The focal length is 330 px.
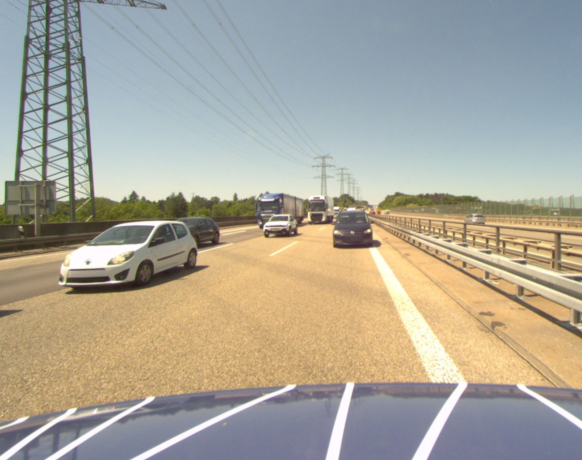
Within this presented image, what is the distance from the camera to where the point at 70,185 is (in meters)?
50.2

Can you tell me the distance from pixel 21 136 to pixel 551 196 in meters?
67.4

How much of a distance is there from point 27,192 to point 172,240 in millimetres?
14689

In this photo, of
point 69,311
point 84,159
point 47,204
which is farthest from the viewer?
point 84,159

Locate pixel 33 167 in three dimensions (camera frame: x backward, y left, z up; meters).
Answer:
(-49.86, 32.30, 8.22)

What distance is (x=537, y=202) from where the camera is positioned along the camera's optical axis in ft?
127

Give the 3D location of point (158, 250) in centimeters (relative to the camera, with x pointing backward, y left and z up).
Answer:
(-904, 311, -48)

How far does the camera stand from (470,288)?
19.9 feet

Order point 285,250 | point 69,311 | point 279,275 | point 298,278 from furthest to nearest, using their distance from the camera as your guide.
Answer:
point 285,250
point 279,275
point 298,278
point 69,311

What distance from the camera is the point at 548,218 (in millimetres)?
35745

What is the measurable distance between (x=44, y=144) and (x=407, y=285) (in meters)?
56.1

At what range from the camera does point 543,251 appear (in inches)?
285

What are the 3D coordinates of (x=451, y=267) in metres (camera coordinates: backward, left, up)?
(-8.15, -4.26, -1.01)

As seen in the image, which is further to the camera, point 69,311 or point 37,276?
point 37,276

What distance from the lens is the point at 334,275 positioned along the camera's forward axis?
882 centimetres

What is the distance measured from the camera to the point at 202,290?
26.8 ft

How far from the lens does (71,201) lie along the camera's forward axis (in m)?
50.2

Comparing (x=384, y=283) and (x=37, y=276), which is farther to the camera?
(x=37, y=276)

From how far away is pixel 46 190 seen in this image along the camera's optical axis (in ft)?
65.5

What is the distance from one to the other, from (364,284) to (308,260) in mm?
4574

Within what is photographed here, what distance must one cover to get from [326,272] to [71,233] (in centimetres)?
1880

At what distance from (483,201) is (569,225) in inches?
1026

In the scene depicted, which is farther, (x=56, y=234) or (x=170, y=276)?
(x=56, y=234)
